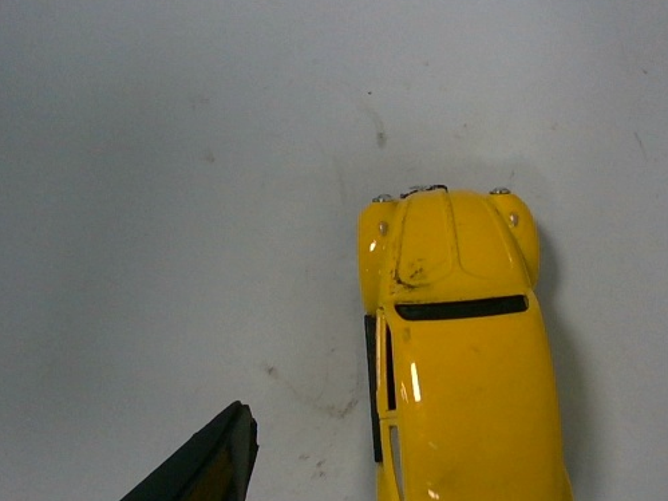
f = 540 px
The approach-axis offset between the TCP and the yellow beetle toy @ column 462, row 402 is 0.008m.
